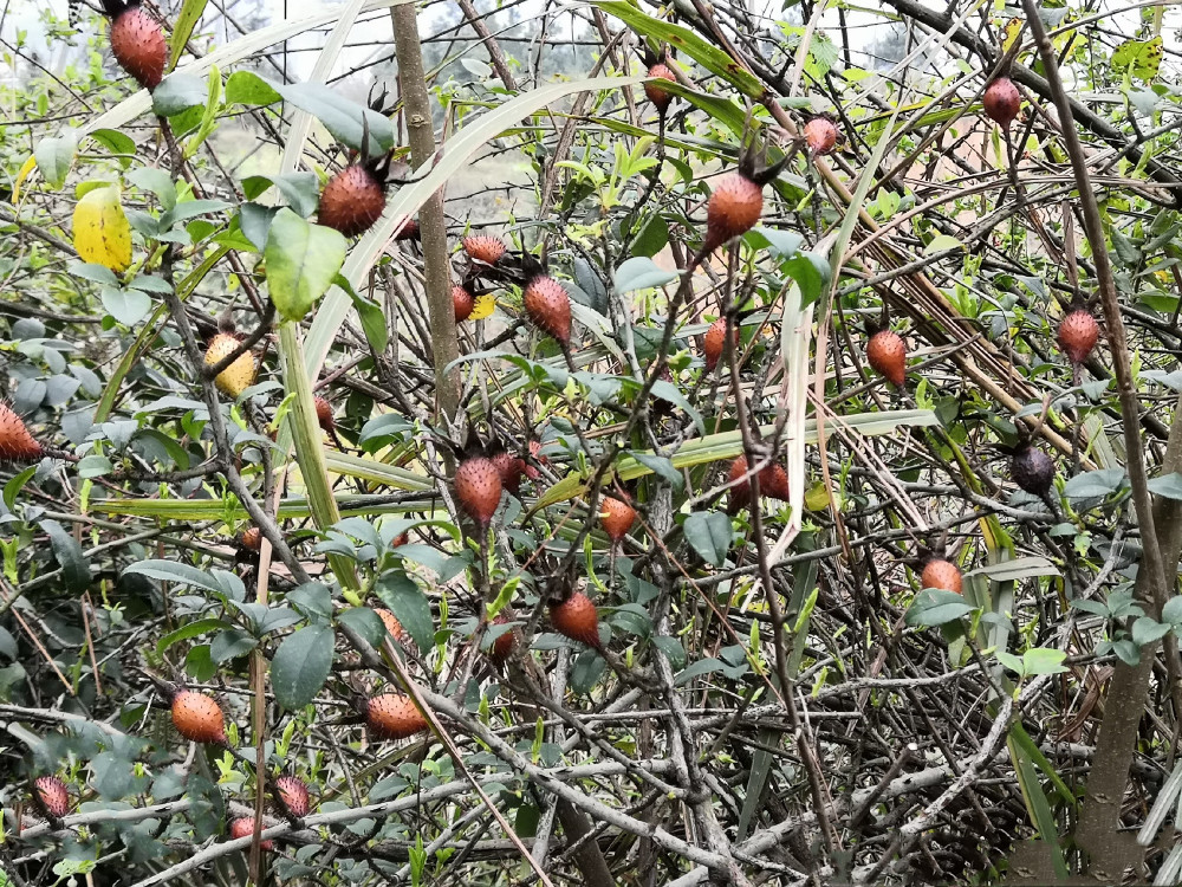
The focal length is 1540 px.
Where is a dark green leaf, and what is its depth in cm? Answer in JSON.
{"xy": [302, 666], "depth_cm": 64.9}
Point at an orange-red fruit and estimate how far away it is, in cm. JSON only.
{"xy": [732, 209], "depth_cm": 61.0}
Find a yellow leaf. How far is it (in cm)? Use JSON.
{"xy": [103, 230], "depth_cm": 60.6}
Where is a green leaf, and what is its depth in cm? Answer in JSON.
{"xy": [339, 115], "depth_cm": 57.2}
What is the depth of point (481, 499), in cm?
69.7
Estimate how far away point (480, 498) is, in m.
0.70
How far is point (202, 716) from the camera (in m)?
0.83
